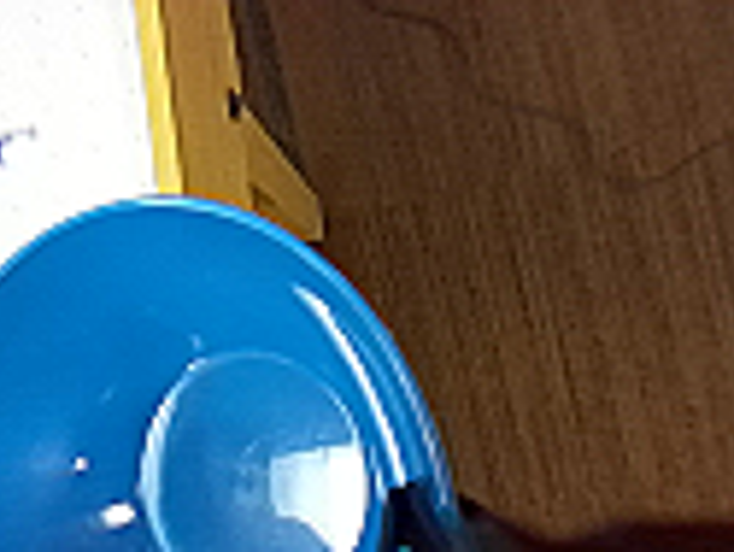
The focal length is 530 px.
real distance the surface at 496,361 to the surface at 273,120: 64.1 cm
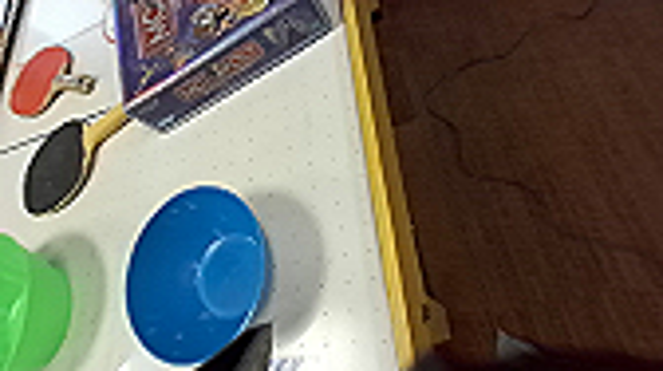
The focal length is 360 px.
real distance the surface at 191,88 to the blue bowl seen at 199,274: 20.8 cm
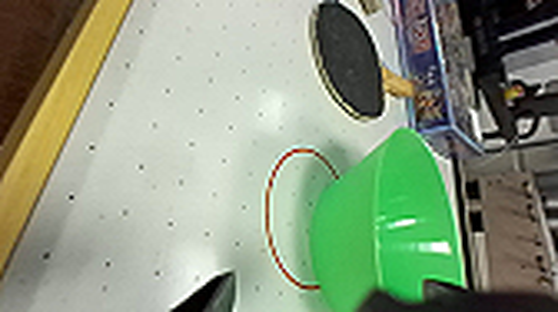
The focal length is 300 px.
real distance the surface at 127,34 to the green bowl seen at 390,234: 31.5 cm
